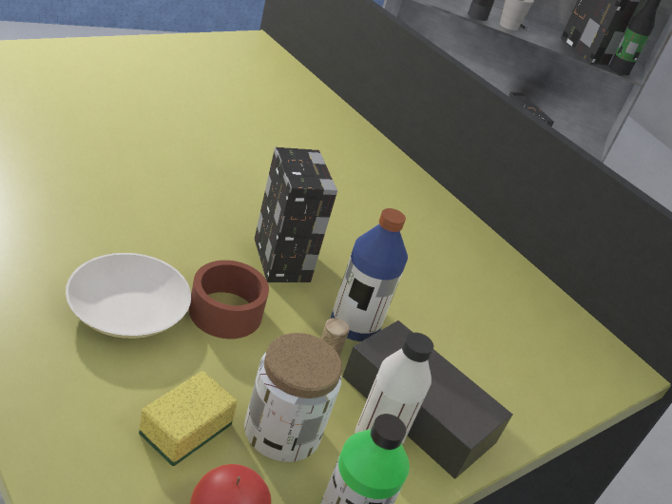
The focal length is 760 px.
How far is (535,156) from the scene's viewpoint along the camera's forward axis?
118.5 centimetres

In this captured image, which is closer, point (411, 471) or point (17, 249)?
point (411, 471)

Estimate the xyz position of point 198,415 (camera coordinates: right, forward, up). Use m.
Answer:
(-0.143, 0.785, -0.169)

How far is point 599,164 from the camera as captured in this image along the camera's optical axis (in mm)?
1109

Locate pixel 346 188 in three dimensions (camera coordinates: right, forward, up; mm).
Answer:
(18, 1275, 106)

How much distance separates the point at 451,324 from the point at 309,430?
0.347 m

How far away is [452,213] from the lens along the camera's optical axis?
129.5 cm

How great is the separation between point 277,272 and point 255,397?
0.271 metres

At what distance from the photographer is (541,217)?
1.200 meters

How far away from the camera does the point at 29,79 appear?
4.277 ft

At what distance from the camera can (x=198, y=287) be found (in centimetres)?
92.4

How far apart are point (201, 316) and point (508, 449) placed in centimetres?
40.3

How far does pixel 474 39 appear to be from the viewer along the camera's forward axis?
2.363m

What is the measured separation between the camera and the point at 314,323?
0.996 meters

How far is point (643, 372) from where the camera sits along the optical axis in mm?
1085

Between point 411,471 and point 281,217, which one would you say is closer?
point 411,471

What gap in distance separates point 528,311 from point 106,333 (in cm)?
61.0

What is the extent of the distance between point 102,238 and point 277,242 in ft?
0.794

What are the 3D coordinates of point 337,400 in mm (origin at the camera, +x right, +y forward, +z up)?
(2, 901, -176)

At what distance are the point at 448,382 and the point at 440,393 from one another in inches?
0.86
